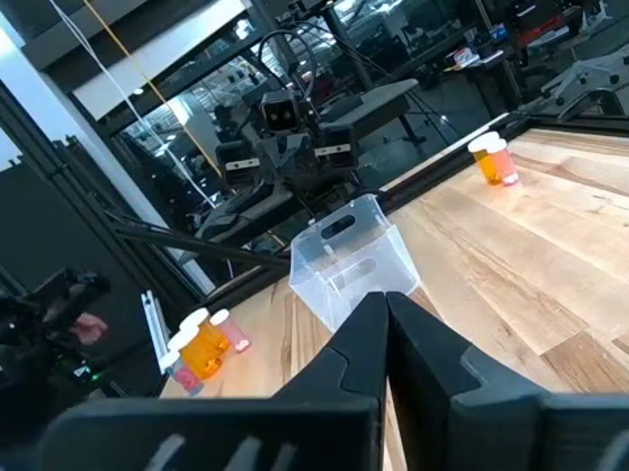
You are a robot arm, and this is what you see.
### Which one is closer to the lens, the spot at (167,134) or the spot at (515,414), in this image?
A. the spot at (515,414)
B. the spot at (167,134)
A

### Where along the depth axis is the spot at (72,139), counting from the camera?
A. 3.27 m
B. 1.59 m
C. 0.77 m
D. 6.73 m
A

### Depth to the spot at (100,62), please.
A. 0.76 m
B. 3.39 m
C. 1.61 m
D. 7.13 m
B

